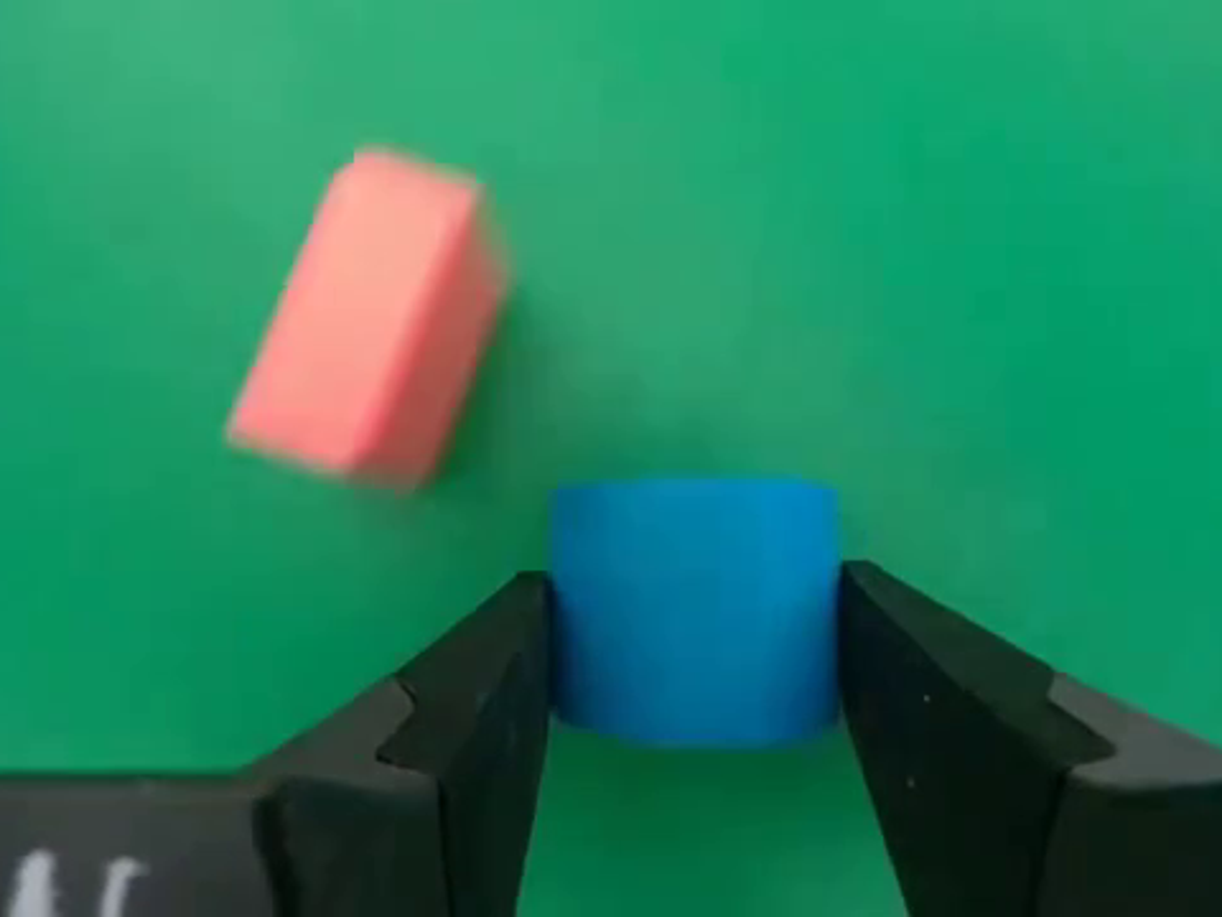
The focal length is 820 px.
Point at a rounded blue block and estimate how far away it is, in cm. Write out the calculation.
Location: (691, 607)
Opposite edges: (558, 613), (836, 613)
Span in pixels = 836 − 558 = 278 px
Real span ≈ 3.2 cm
Distance = focal length × real span ÷ span in pixels = 820 × 3.2 ÷ 278 = 9.4 cm
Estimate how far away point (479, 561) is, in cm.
12.0
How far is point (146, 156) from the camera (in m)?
0.119
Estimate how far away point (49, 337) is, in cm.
11.9
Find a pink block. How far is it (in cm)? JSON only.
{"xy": [367, 312], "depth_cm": 8.5}
